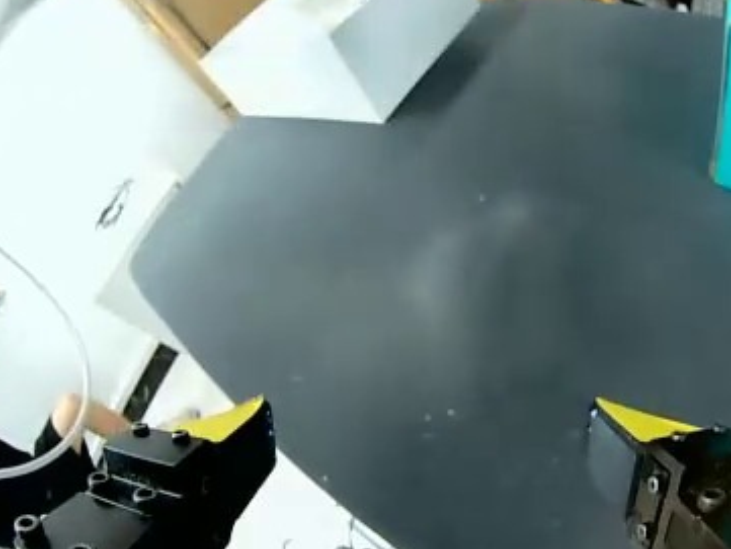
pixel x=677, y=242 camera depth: 262 mm
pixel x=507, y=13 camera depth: 529 mm
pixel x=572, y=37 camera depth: 436 mm
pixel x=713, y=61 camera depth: 311 mm
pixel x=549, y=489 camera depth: 233 mm
